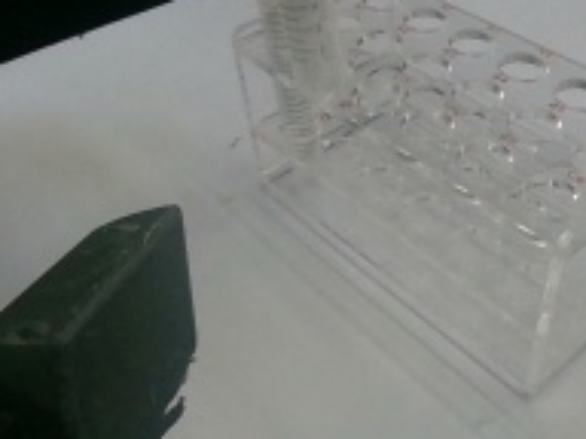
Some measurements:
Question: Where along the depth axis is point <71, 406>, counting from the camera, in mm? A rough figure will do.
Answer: ~72 millimetres

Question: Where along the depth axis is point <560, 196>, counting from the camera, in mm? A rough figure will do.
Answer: ~177 millimetres

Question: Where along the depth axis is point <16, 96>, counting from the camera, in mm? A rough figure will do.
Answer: ~383 millimetres

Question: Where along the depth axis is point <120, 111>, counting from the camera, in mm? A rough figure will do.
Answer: ~361 millimetres

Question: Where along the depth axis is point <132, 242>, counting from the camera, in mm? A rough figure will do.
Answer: ~91 millimetres

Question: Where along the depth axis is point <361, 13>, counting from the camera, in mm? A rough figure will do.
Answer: ~265 millimetres

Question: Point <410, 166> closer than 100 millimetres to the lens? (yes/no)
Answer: no

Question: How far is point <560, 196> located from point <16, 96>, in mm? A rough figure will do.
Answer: ~307 millimetres

